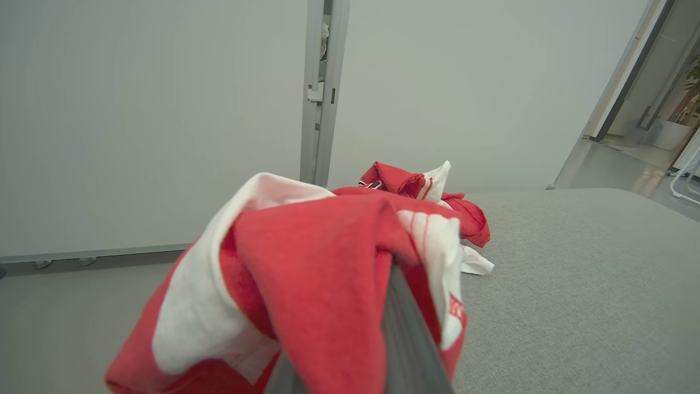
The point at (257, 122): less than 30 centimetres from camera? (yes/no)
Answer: No.
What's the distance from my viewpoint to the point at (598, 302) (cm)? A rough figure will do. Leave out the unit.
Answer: 29
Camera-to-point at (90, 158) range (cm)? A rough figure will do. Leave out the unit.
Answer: 52
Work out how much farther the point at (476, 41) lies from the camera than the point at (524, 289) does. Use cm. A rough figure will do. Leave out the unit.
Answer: 33
